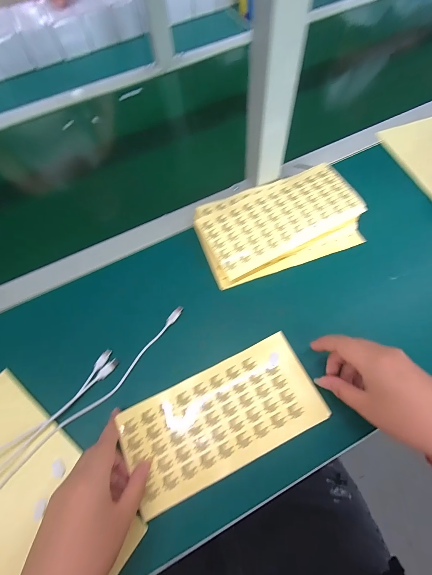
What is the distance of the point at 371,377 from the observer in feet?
0.830

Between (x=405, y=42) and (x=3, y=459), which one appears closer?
(x=3, y=459)

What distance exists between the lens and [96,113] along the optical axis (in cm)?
119.2

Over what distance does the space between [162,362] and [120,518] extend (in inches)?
7.07

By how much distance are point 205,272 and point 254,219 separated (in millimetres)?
114

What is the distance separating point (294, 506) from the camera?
1.203 feet

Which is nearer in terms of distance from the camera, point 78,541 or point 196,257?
point 78,541

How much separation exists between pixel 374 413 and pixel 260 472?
5.20 inches

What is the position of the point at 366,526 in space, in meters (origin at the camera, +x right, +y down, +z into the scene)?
(0.218, 0.346, 0.394)

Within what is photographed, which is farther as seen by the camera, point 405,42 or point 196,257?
point 405,42

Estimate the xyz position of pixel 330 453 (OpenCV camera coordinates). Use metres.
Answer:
(0.121, 0.175, 0.287)

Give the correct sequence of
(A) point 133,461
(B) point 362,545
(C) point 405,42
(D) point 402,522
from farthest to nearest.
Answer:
(C) point 405,42
(D) point 402,522
(B) point 362,545
(A) point 133,461

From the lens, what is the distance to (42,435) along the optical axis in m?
0.310

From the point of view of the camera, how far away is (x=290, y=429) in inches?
11.77

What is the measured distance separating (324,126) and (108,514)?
2009mm

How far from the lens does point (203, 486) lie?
28.4 centimetres

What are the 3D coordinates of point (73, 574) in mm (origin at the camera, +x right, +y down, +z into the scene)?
(-106, 214, 203)

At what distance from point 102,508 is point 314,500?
304mm

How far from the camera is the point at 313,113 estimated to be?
159.3 centimetres

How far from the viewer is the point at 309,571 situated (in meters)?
0.326

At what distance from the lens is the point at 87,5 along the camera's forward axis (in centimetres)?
63.9

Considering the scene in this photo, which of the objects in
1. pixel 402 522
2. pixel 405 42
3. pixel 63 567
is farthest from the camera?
pixel 405 42

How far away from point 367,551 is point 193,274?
0.450 meters
